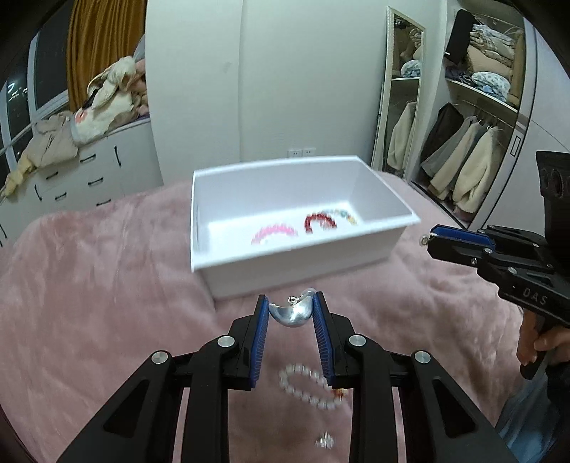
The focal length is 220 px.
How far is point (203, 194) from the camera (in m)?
0.32
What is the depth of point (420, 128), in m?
1.28
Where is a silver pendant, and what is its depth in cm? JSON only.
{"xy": [294, 315], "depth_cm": 11.2}
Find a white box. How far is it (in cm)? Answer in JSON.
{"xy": [236, 199], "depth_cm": 34.9}
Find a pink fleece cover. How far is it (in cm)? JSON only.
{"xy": [105, 311], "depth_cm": 22.3}
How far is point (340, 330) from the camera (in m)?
0.09
